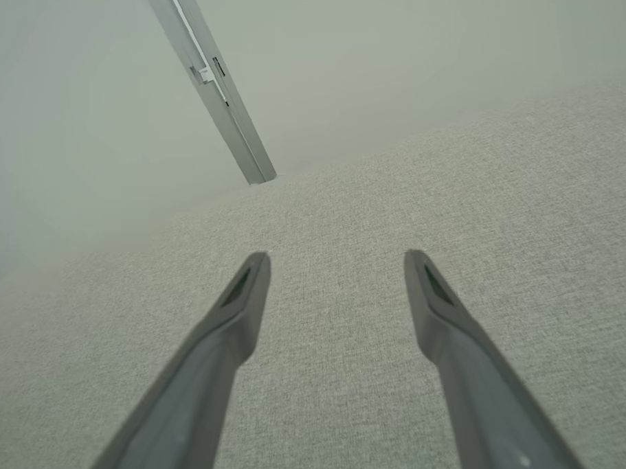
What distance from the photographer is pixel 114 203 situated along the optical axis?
837 mm

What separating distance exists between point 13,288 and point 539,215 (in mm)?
647

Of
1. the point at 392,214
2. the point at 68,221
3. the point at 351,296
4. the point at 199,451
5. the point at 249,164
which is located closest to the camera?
the point at 199,451

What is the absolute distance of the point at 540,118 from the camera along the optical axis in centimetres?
33.8

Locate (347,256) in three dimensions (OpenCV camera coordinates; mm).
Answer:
(27, 17, 264)

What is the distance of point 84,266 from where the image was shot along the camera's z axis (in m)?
0.437

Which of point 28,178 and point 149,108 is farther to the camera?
point 28,178

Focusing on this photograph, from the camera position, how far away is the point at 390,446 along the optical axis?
15.9 centimetres

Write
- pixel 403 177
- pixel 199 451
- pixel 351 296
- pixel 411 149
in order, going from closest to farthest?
pixel 199 451 → pixel 351 296 → pixel 403 177 → pixel 411 149

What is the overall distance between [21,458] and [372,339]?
256 millimetres

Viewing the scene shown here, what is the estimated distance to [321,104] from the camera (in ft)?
2.227

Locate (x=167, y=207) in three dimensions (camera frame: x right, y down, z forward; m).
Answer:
(-0.353, -0.067, 0.836)

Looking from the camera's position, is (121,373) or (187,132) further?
(187,132)

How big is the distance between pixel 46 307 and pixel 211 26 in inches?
20.45

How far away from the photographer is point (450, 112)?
67.8 cm

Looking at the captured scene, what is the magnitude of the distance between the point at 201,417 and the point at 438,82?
71.9cm

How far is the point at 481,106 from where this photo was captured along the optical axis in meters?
0.664

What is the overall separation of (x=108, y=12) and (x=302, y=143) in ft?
1.367

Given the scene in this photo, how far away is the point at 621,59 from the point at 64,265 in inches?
40.03

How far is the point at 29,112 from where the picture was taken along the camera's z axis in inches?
27.92

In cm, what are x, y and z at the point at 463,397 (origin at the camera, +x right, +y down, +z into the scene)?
(3.0, 3.3, 6.6)

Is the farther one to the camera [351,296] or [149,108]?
[149,108]

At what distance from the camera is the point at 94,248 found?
477mm
